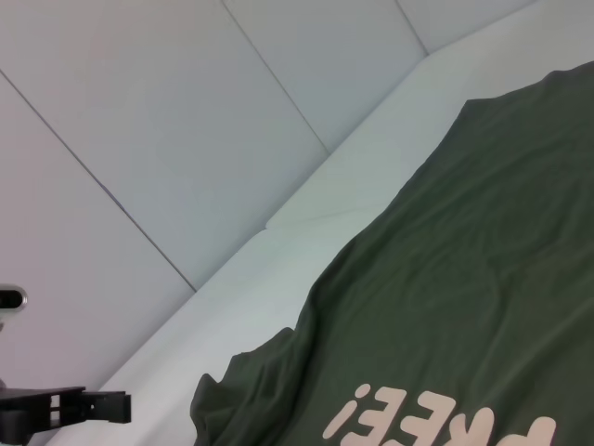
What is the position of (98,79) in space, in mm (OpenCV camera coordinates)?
(-310, -225, 864)

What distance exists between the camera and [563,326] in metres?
0.342

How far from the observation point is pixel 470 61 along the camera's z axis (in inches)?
38.79

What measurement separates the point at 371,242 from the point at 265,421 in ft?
0.748

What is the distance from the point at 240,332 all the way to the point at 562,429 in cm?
43.4

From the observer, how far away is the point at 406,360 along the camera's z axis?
41.5 centimetres

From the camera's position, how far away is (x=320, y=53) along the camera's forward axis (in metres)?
1.084

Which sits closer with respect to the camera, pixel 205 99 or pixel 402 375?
pixel 402 375

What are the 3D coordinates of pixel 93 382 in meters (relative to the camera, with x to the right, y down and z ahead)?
(-0.316, 0.234, 0.857)

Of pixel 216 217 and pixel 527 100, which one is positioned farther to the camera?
pixel 216 217

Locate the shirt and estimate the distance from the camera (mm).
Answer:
(465,306), 421 mm

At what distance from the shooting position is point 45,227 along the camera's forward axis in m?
0.825

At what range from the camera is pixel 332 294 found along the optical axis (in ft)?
1.863

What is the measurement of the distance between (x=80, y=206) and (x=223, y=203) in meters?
0.232

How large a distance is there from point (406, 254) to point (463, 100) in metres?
0.379

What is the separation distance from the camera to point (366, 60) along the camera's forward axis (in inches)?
45.01

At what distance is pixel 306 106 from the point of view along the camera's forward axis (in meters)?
1.068

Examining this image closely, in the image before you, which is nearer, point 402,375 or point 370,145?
point 402,375
